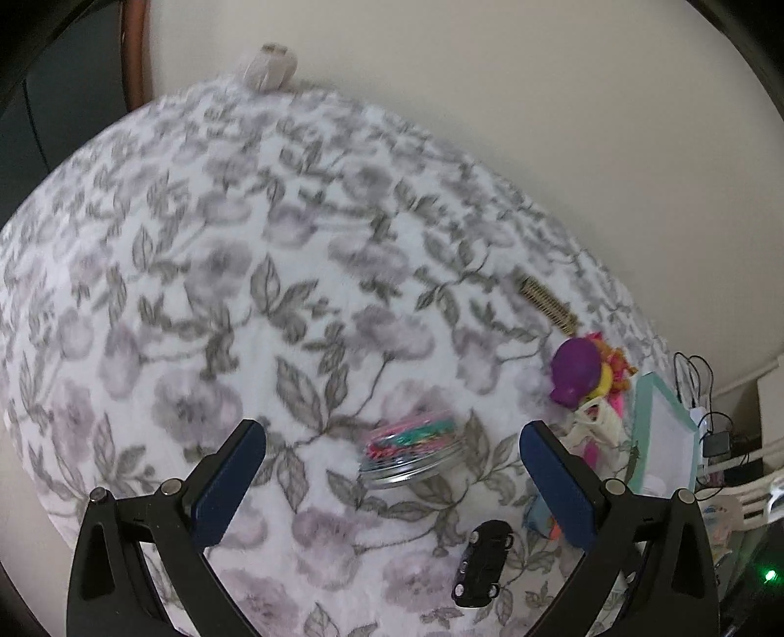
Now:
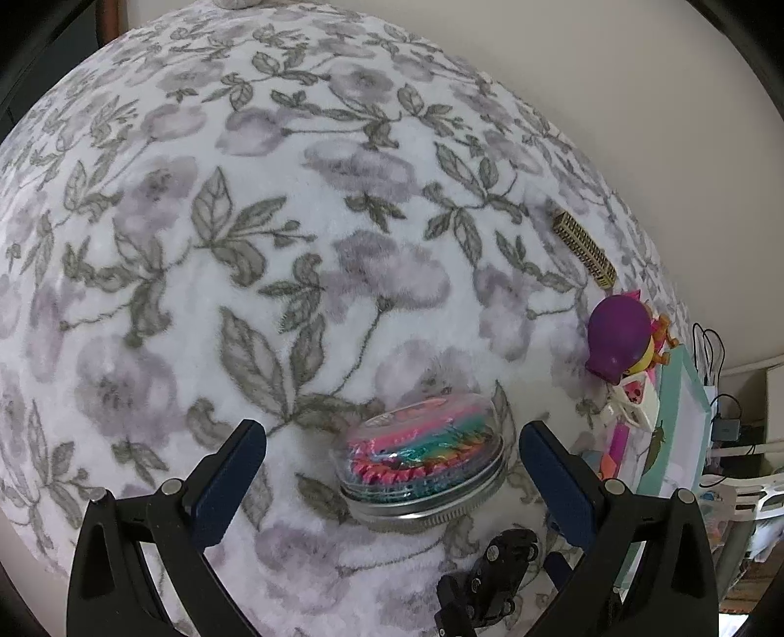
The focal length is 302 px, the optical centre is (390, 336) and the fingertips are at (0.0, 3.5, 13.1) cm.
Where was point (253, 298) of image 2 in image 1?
[298, 351]
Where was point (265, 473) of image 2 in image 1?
[305, 469]
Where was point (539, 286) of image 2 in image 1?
[505, 339]
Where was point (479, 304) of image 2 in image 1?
[457, 354]
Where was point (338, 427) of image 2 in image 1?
[357, 438]
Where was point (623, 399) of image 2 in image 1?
[586, 421]
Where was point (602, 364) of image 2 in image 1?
[562, 394]
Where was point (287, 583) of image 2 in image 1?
[314, 559]
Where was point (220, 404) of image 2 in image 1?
[275, 421]
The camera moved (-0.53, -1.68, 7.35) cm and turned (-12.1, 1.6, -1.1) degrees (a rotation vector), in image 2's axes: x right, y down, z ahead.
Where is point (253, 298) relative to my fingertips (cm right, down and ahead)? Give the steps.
Same point in image 1: (298, 351)
Lens distortion: too large to triangulate
Depth ≈ 14.0 cm
Right of the camera ≈ -6.9 cm
Down from the camera ≈ -1.9 cm
Offset = (right, down, depth) - fingertips = (-6.9, -1.9, 14.0) - (0.0, 3.5, 13.1) = (-6.9, -5.4, 0.9) cm
Would closing now pinch that exact spot? no
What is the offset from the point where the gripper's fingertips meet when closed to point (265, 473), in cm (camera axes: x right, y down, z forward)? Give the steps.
Same point in image 1: (305, 469)
Lens distortion: noticeable, but triangulation still works here
Corrected for the turn = (305, 469) rotated by (12.1, -1.6, 1.1) degrees = (300, 398)
Disparity in y = 398 - 473 = -75 px
Pixels from centre = 398 - 336 = 62 px
Depth = (focal length × move down - pixels from centre × move ahead) / disparity = (302 × (-1.68) - 62 × 7.35) / (-75) = (-507.36 - 455.7) / (-75) = -963.06 / (-75) = 12.8 cm
Right of the camera ≈ -6.1 cm
Down from the camera ≈ 6.7 cm
Offset = (right, down, depth) - fingertips = (-6.1, 6.7, 12.8) - (0.0, 3.5, 13.1) = (-6.1, 3.2, -0.3) cm
Would closing now pinch that exact spot? no
